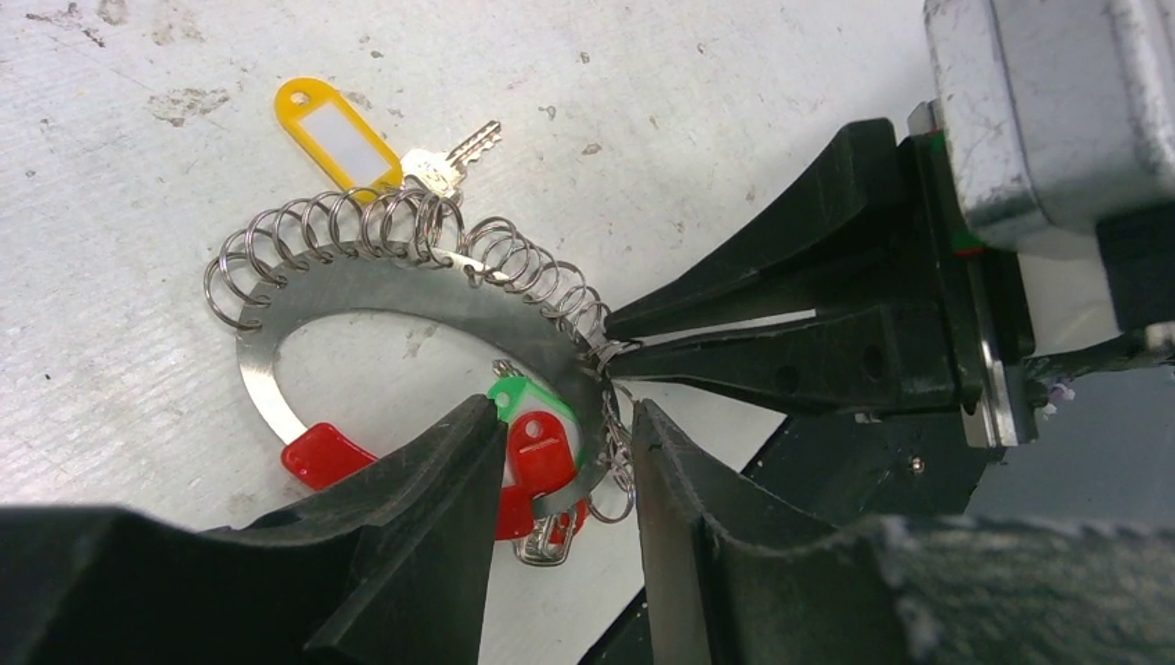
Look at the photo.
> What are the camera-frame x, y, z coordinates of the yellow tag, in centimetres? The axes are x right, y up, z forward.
(-8.9, 7.4, 20.0)
